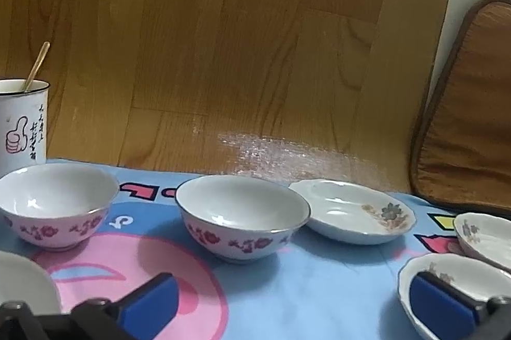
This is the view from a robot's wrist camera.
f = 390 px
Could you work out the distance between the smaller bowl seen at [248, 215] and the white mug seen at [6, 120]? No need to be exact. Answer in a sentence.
It's about 23 cm.

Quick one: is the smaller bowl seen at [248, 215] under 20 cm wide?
Yep.

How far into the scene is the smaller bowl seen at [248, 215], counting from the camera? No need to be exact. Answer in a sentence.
That's 29 cm.

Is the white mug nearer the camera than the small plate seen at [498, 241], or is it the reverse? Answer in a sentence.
The white mug is the nearer one.

